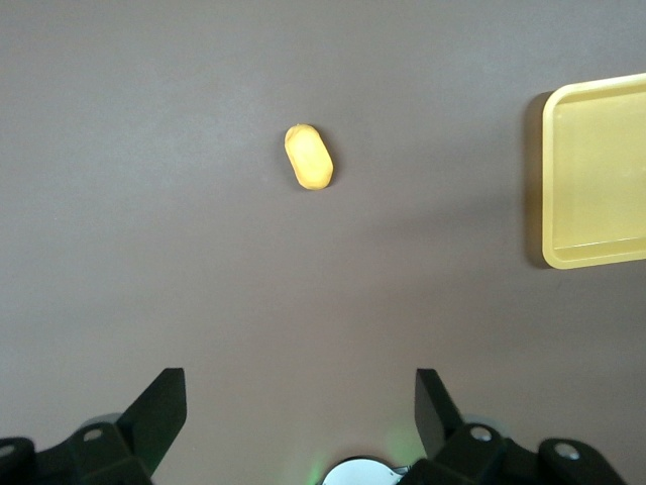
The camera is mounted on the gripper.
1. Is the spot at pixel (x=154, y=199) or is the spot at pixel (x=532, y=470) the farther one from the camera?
spot at pixel (x=154, y=199)
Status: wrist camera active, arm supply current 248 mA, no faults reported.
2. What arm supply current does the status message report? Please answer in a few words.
248 mA
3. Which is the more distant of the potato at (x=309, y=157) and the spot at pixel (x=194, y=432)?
spot at pixel (x=194, y=432)
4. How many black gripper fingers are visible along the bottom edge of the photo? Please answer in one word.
Two
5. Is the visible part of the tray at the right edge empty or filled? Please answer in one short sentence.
The visible part of the tray is empty.
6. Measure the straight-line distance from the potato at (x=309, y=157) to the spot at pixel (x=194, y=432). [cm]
53.0
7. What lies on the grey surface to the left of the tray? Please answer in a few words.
A small yellow oblong object
